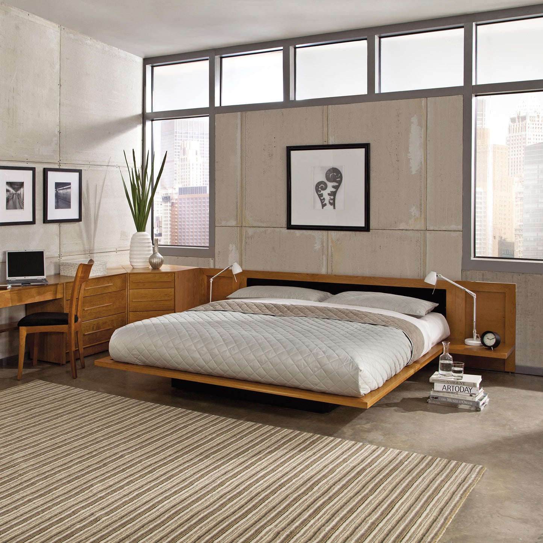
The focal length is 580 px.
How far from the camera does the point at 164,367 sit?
401 centimetres

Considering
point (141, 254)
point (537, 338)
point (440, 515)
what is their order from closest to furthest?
1. point (440, 515)
2. point (537, 338)
3. point (141, 254)

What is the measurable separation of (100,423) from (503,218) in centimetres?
360

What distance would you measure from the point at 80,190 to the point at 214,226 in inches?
54.4

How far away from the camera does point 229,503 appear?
2629 millimetres

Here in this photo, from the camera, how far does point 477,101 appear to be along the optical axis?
505cm

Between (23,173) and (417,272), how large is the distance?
3.58 metres

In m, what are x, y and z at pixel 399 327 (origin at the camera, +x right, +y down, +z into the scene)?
(0.92, 0.40, 4.17)

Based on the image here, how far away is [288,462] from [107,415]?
1.35 meters

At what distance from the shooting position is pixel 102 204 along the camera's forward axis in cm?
604

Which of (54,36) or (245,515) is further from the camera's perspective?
(54,36)

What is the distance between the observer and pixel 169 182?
6496 millimetres

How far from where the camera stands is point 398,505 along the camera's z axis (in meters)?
2.59

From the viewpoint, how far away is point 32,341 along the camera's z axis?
200 inches

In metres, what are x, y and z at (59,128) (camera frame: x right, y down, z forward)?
(-1.98, -1.34, 5.45)

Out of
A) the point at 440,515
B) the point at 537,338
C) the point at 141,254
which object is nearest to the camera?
the point at 440,515

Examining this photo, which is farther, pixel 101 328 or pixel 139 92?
pixel 139 92

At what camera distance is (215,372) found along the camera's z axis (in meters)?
3.80

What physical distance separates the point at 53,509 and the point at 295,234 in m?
3.69

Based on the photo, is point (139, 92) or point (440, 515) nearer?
point (440, 515)

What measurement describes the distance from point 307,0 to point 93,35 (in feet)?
7.33

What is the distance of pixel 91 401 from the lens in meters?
4.05

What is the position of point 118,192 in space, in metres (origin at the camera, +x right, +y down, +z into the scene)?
(-1.64, -0.84, 6.23)
